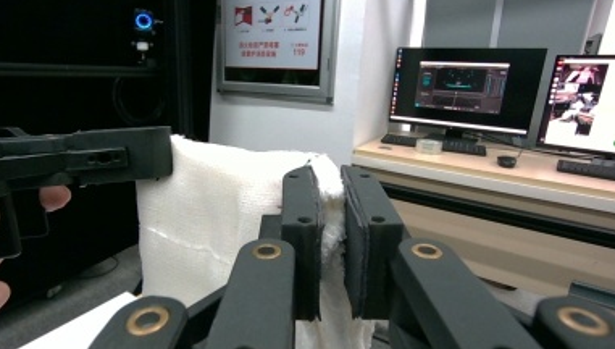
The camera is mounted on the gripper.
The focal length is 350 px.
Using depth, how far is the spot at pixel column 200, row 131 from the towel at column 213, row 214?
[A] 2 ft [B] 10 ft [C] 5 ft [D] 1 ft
[C] 5 ft

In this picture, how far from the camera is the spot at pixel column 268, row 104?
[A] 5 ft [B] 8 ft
[A] 5 ft

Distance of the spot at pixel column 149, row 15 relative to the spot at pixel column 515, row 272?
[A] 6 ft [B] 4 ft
[A] 6 ft

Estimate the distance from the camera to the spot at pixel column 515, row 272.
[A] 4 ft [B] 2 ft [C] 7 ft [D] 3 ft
[A] 4 ft

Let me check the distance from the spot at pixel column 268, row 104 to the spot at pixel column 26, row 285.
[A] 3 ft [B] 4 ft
[B] 4 ft

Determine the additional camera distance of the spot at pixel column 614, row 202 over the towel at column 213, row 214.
3 ft

